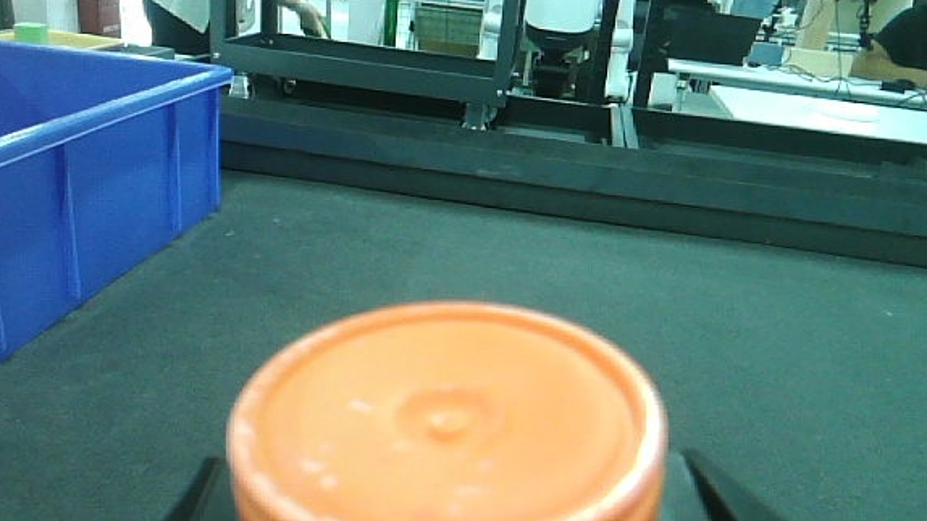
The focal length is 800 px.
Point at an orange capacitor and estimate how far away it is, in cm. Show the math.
Pixel: (446, 465)
Endpoints: (236, 502), (658, 502)
Size in pixels = 658 - 236 = 422 px
Physical size: about 4.0 cm
Distance from the camera = focal length * physical size / size in pixels = 800 * 4.0 / 422 = 7.6 cm
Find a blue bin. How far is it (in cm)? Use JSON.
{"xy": [73, 158], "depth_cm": 66.7}
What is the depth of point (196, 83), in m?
0.863
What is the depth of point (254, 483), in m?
0.074
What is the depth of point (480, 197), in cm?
109.8
